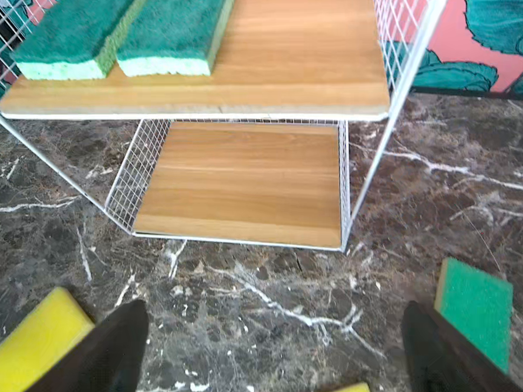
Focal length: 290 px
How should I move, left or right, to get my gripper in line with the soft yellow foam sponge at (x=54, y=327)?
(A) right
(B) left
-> (B) left
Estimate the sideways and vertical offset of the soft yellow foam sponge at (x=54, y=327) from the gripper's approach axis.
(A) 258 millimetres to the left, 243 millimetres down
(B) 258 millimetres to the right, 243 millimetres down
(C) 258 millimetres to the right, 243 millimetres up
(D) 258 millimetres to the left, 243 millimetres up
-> (A) 258 millimetres to the left, 243 millimetres down
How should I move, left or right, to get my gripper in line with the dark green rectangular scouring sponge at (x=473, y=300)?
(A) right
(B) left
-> (A) right
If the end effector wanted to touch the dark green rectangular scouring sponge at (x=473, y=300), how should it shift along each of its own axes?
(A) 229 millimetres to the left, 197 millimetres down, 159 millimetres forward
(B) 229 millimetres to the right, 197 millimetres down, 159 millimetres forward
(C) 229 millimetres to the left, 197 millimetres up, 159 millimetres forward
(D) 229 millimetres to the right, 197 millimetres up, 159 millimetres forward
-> (B) 229 millimetres to the right, 197 millimetres down, 159 millimetres forward
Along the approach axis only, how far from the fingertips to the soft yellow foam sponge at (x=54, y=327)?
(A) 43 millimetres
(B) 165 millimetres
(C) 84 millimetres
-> (B) 165 millimetres
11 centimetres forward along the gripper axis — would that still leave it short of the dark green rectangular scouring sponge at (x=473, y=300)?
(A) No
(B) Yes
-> (B) Yes
